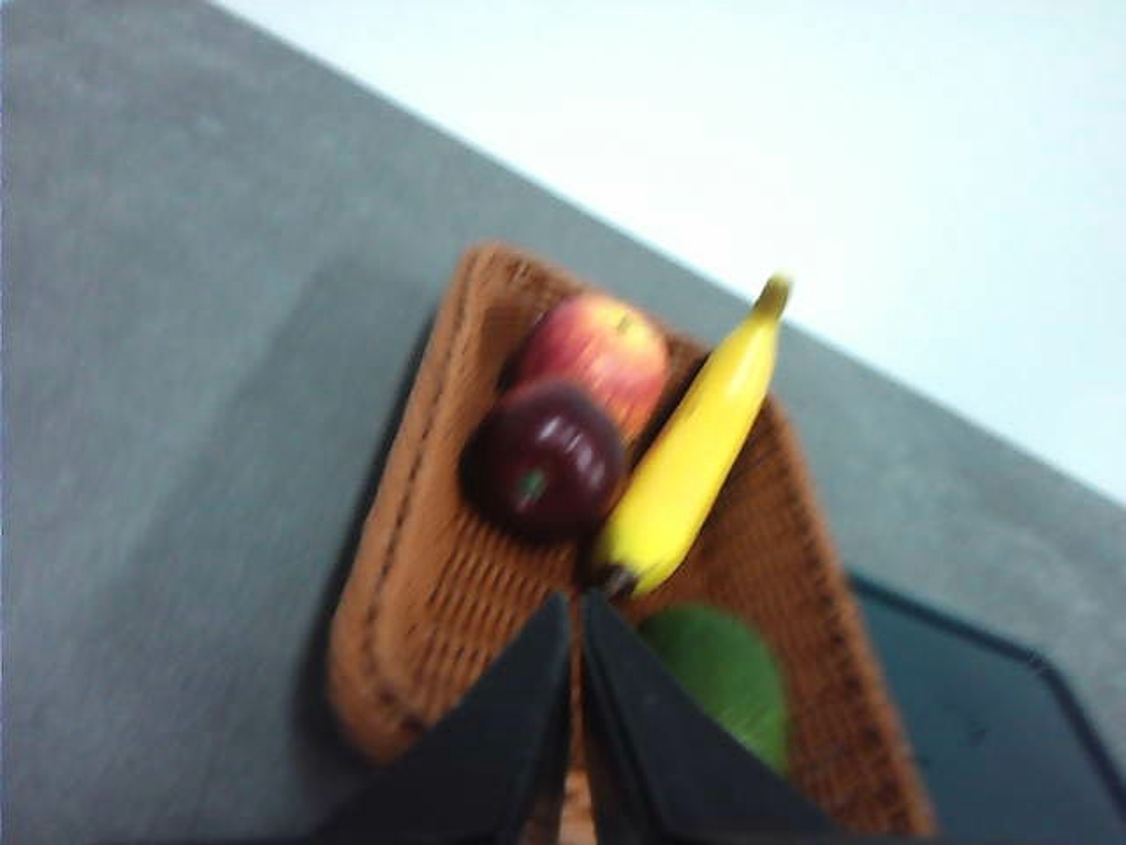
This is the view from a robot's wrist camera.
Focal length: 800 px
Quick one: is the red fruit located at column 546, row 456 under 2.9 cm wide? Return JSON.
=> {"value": false}
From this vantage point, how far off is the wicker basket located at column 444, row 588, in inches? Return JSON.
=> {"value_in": 11.5}
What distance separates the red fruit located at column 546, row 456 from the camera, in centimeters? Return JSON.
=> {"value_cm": 30.7}
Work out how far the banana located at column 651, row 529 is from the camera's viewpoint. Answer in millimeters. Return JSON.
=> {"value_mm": 318}
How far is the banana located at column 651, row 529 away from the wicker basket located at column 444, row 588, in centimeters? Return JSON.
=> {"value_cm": 8.5}
